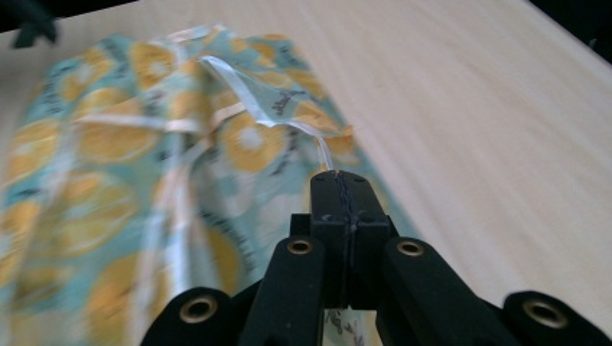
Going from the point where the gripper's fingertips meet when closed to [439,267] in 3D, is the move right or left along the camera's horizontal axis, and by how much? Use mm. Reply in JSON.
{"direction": "right", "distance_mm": 18}

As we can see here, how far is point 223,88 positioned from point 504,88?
0.800 ft

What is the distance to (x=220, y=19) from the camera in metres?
0.34

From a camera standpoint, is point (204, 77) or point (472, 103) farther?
point (472, 103)

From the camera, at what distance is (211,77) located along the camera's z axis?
0.770 ft

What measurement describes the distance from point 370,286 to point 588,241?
21.8 centimetres

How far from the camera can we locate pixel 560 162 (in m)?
0.24

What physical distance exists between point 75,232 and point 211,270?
6.8cm

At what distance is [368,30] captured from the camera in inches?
12.66

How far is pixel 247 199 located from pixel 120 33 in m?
0.26

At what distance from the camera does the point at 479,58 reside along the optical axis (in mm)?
298

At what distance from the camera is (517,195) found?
228mm

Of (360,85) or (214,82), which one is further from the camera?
(360,85)

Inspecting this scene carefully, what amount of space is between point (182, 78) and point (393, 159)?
0.538 ft

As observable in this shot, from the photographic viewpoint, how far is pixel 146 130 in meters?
0.19

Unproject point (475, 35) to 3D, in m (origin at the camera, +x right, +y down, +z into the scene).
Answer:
(0.172, -0.139, 0.314)

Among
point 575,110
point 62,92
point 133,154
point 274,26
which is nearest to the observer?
point 133,154

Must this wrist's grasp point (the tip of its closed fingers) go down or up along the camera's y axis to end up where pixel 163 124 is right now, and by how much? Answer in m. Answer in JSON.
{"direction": "up", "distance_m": 0.036}

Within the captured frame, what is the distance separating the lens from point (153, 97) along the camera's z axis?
0.20m

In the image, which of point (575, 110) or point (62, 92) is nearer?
point (62, 92)

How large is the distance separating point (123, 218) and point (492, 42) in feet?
1.15

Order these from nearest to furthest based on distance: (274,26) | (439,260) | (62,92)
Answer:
(439,260) < (62,92) < (274,26)

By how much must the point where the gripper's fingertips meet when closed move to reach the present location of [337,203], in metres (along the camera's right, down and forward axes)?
(0.000, 0.002, -0.025)

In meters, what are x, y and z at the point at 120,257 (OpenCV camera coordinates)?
(-0.086, 0.039, 0.145)

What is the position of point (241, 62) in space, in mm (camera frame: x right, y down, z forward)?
(-56, -98, 277)

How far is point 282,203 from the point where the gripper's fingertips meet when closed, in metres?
0.10

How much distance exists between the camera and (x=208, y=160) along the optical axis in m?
0.22
